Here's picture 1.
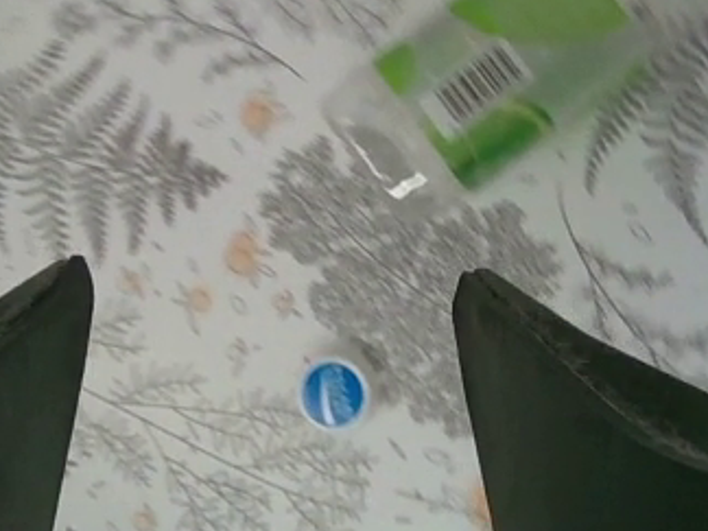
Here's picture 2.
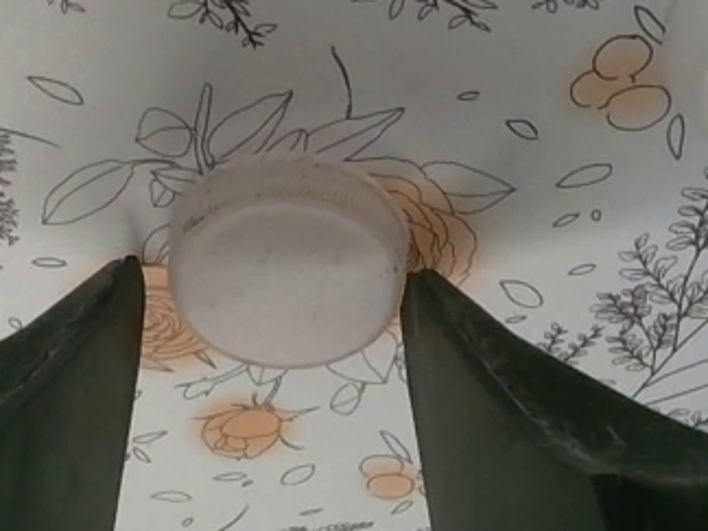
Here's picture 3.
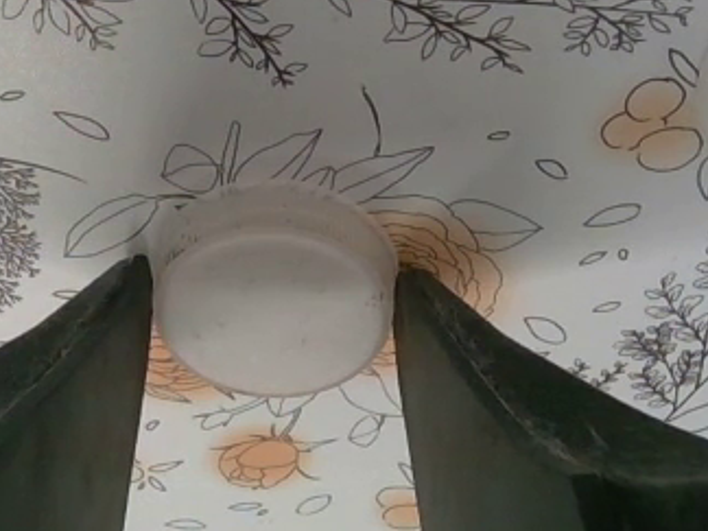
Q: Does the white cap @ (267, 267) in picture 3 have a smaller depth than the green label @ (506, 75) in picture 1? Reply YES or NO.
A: YES
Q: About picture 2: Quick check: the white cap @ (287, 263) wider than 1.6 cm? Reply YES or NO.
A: YES
